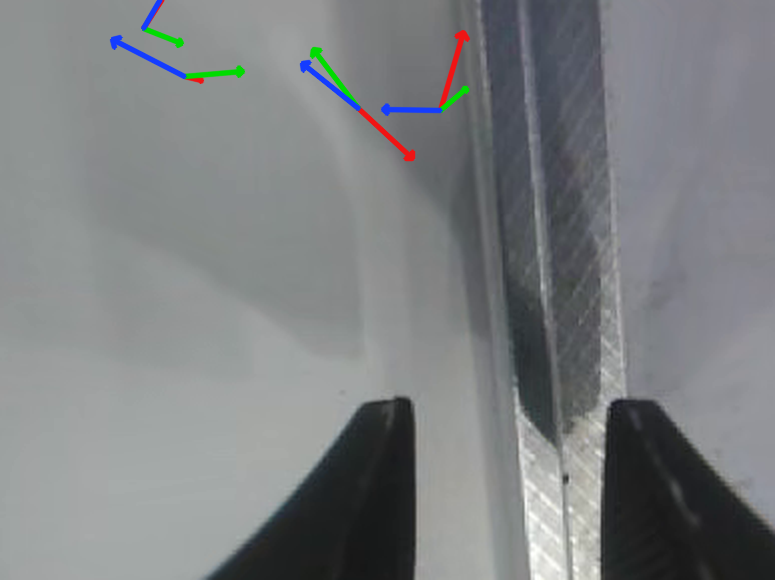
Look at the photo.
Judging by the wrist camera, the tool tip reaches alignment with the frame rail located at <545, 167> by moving up.
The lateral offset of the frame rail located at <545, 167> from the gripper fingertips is 0.5 centimetres right.
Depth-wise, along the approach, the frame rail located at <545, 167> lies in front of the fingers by 3.2 centimetres.
